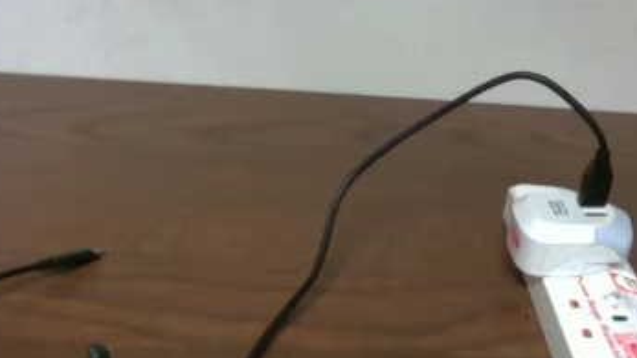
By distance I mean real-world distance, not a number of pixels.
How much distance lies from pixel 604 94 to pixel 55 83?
22.13 inches

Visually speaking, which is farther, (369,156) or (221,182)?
(369,156)

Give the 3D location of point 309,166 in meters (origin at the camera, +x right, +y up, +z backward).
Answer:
(-0.006, 0.010, -0.492)

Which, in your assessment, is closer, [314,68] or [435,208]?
[435,208]

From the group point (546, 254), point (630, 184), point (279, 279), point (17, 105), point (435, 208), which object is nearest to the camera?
point (546, 254)

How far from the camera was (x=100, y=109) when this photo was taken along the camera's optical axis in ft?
1.915

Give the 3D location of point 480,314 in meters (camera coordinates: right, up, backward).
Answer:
(0.095, -0.080, -0.340)

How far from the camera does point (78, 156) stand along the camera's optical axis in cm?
50.6

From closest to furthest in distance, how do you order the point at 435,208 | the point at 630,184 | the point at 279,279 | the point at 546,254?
1. the point at 546,254
2. the point at 279,279
3. the point at 435,208
4. the point at 630,184

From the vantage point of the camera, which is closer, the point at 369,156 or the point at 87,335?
the point at 87,335

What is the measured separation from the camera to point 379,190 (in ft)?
1.512

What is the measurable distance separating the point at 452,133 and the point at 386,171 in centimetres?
10.1

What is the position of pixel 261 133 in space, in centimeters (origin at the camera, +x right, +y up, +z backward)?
(-4.8, 4.1, -54.5)

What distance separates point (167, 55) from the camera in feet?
2.025

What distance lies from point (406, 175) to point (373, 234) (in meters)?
0.087

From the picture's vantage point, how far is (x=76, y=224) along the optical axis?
0.424 metres

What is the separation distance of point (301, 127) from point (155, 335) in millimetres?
267

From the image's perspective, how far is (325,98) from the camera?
614 mm

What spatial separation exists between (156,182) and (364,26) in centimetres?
25.2

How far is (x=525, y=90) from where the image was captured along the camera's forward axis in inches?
23.78

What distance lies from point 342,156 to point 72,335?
0.823ft

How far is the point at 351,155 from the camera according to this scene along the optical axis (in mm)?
511

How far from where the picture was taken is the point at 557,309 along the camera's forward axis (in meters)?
0.307
